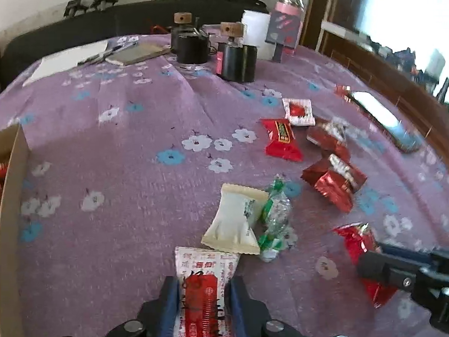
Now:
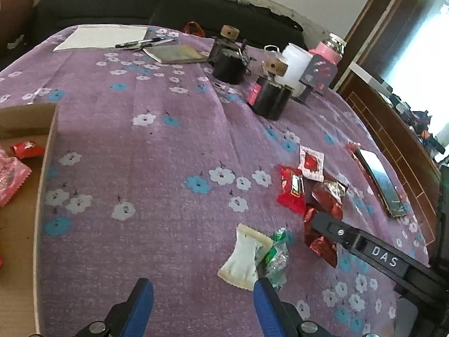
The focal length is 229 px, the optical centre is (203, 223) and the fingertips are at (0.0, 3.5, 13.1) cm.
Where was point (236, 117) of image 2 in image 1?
[206, 88]
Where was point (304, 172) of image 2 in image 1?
[292, 120]
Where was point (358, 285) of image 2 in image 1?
[389, 227]
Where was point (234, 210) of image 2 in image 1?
[216, 172]
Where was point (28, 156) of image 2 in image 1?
out of view
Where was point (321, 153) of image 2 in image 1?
[307, 100]
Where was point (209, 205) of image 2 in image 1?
[185, 173]
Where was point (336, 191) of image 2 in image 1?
[333, 129]
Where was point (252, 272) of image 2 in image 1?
[245, 231]
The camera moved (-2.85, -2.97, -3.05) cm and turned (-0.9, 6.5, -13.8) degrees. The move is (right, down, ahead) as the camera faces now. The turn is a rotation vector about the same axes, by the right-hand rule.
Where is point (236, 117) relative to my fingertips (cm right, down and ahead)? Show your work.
Match in image 1: (206, 88)
Lens distortion: too large to triangulate
Estimated depth ≈ 28.2 cm
Right of the camera ≈ 4.5 cm
Down from the camera ≈ -14.2 cm
Offset = (right, down, depth) − fingertips = (4.5, -14.2, 28.2) − (0.0, 3.5, 13.1) = (4.5, -17.7, 15.1) cm
Between the fingers? no
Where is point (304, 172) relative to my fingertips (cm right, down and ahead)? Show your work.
Match in image 1: (292, 120)
Lens distortion: too large to triangulate
Estimated depth ≈ 25.9 cm
Right of the camera ≈ 12.5 cm
Down from the camera ≈ -6.3 cm
Offset = (right, down, depth) − fingertips = (12.5, -6.3, 25.9) − (0.0, 3.5, 13.1) = (12.5, -9.8, 12.8) cm
Between the fingers? no
